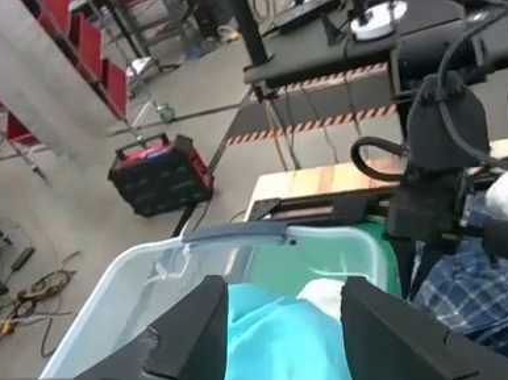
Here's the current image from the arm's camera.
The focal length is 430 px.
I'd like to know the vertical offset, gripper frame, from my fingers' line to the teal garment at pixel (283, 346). Down 0.192 meters
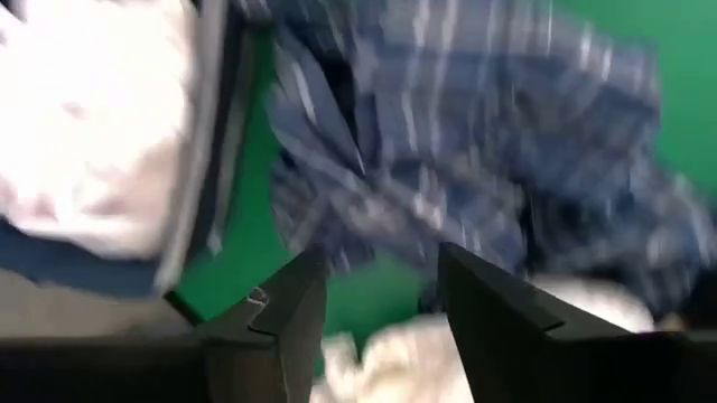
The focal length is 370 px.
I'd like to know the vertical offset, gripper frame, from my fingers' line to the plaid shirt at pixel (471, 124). Up 0.015 meters
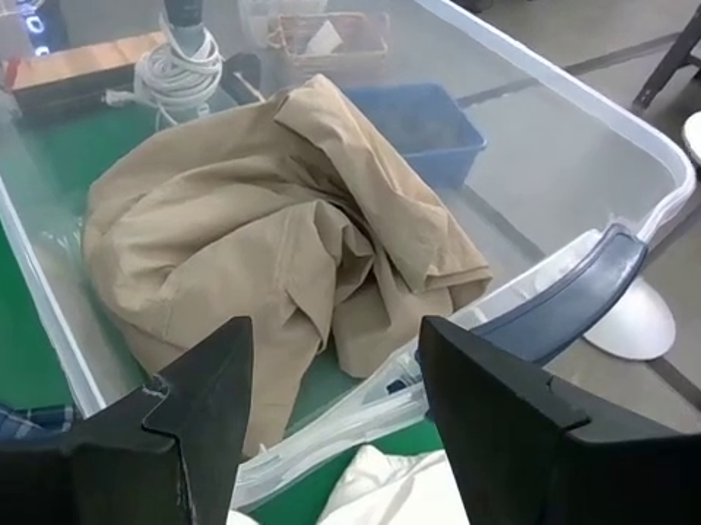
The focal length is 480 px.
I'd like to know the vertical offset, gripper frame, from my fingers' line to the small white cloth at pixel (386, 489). Down 0.229 meters
